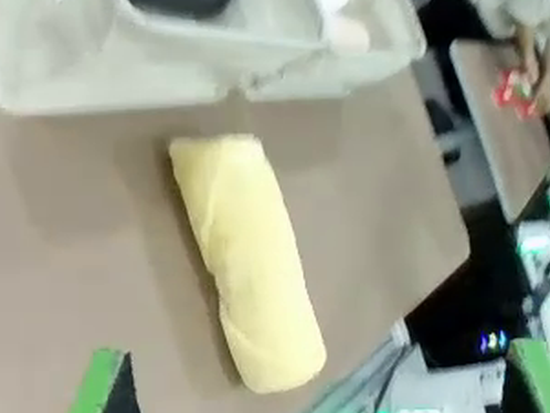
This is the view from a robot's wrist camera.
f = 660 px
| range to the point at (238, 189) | 0.530 metres. |
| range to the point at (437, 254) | 1.009 metres. |
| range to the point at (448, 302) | 2.188 metres. |
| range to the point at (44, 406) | 0.398 metres. |
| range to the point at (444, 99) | 2.086 metres. |
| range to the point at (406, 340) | 1.175 metres. |
